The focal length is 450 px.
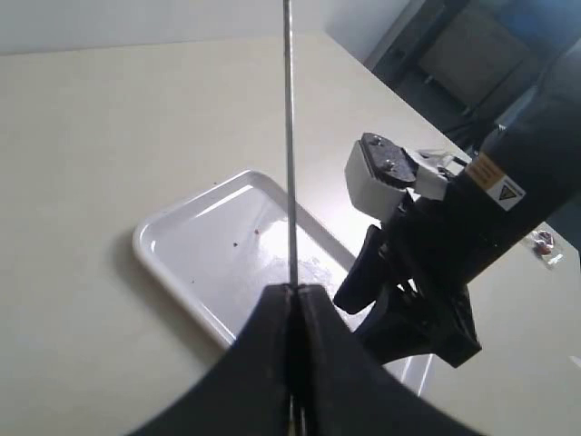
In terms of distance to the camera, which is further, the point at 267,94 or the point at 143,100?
the point at 267,94

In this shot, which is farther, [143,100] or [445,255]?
[143,100]

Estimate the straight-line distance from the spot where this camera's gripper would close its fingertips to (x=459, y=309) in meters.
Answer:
0.157

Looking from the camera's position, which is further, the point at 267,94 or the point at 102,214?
the point at 267,94

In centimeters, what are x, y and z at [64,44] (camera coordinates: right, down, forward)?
(-22.2, -15.1, 44.4)

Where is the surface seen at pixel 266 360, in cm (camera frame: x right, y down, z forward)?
(-0.4, 2.9, 8.0)

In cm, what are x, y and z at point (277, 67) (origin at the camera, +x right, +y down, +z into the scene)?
(-1.9, -20.6, 70.8)

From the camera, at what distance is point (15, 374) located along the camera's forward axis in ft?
0.785

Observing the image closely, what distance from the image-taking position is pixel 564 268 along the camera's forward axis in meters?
0.796

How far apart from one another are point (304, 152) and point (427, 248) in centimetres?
33.3

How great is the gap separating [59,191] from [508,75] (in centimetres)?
339.9

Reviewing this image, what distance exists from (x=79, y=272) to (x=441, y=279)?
0.228m

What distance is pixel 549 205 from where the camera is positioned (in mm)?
228

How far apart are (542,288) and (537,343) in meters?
0.148

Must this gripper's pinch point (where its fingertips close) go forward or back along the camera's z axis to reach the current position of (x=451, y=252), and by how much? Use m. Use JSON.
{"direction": "forward", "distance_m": 0.132}

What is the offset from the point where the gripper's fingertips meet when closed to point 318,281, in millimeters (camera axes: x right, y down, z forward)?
(25, 46, 299)

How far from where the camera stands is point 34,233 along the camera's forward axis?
29.9cm

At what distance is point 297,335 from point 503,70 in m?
3.492

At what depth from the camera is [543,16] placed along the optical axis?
265.1cm

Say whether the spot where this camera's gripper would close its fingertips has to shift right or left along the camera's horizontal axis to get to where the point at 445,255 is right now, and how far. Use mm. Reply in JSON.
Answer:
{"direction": "right", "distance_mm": 86}

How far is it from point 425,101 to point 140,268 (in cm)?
331.1

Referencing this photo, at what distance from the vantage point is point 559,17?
2.590 metres

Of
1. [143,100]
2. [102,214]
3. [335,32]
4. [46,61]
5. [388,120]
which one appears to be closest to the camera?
[102,214]

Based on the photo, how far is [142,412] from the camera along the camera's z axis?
0.260m

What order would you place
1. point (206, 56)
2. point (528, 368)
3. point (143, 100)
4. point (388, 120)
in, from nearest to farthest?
point (143, 100) < point (528, 368) < point (206, 56) < point (388, 120)

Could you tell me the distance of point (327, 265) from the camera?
44.0cm

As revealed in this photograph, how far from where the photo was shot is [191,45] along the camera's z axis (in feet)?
1.971
